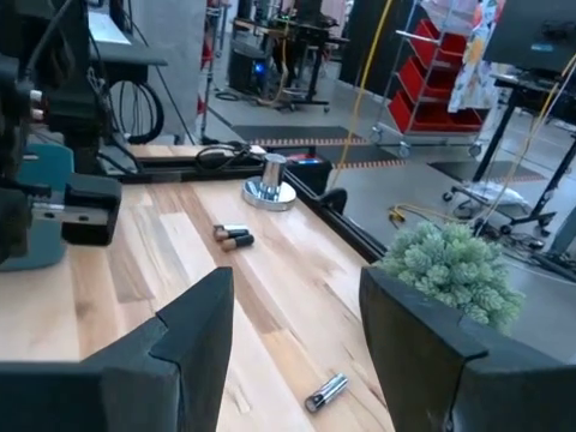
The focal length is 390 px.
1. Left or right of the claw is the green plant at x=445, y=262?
right
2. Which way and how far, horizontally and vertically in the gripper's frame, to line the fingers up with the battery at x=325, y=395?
5.2 cm right; 22.4 cm down
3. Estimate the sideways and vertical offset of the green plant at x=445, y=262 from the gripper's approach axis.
17.5 cm right; 12.0 cm down
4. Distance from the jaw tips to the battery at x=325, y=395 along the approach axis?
approximately 18.1 cm
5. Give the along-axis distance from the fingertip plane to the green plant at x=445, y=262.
approximately 24.7 cm
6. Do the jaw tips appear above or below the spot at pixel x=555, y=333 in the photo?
above
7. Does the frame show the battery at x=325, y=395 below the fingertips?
yes
